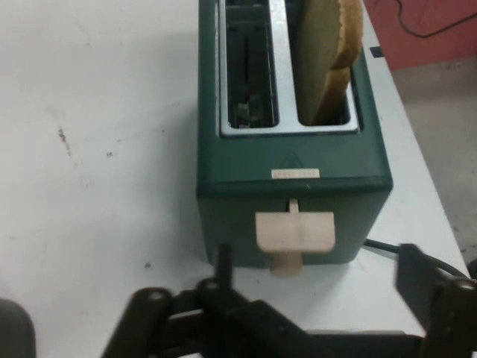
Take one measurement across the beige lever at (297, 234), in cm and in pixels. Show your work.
Physical size ≈ 5.2 cm
Endpoints: (260, 249), (333, 221)
Size in pixels = √((333 - 260)² + (249 - 221)²) = 78 px
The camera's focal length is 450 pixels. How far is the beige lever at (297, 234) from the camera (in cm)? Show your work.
Depth = focal length · physical size / size in pixels = 450 · 5.2 / 78 = 30.0 cm
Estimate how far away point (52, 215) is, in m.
0.459
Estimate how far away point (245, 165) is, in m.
0.293
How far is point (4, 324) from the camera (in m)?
0.359
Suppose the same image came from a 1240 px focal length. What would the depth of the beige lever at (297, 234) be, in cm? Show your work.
Depth = focal length · physical size / size in pixels = 1240 · 5.2 / 78 = 82.7 cm
